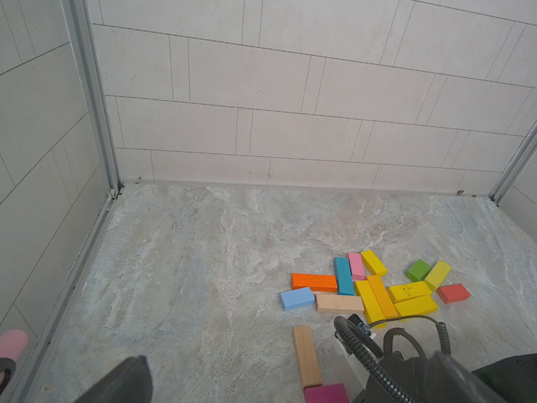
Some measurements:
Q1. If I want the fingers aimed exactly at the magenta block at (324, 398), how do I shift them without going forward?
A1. To center the magenta block at (324, 398) on the tool axis, the gripper moves 0.048 m to the right and 0.334 m down.

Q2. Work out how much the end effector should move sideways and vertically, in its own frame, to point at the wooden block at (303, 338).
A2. The in-plane displacement from the gripper axis to the wooden block at (303, 338) amounts to 0.022 m to the right and 0.315 m down.

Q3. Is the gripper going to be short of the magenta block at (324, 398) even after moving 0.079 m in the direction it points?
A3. Yep

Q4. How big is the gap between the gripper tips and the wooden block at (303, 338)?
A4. From the fingertips, the distance to the wooden block at (303, 338) comes to 0.414 m.

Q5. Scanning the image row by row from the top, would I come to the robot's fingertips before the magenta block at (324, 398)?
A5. Yep.

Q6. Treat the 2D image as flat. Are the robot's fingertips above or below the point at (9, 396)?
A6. The robot's fingertips appear above the point at (9, 396) in the 2D image.

